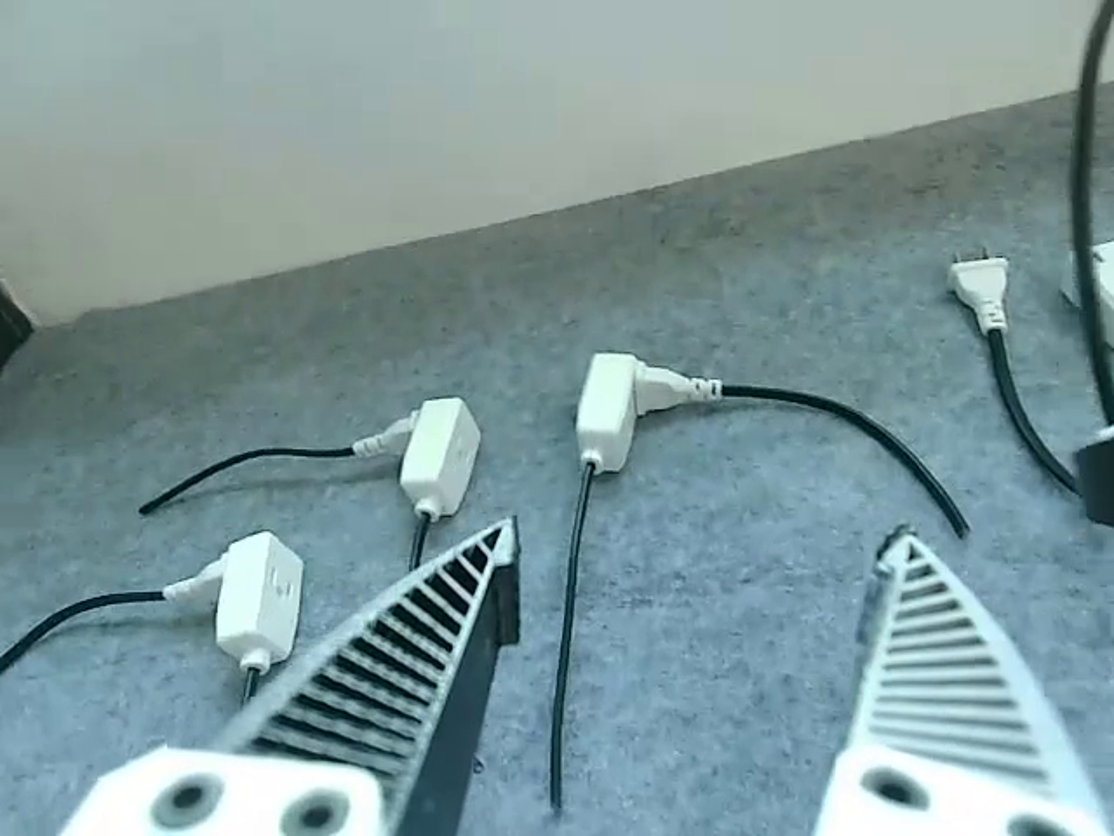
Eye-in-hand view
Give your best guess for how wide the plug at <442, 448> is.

3.1 cm.

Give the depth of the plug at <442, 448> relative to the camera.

34.1 cm.

